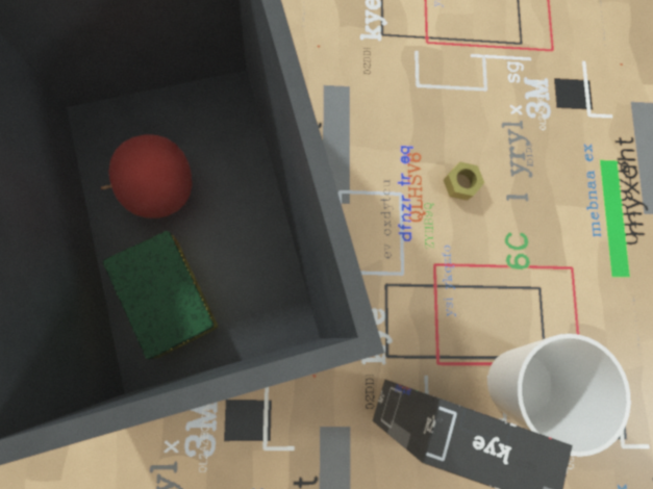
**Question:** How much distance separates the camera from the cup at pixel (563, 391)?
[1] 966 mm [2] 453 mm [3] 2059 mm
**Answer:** 2

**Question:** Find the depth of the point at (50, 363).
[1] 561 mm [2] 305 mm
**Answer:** 2

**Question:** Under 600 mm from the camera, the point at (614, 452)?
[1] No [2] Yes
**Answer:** 2

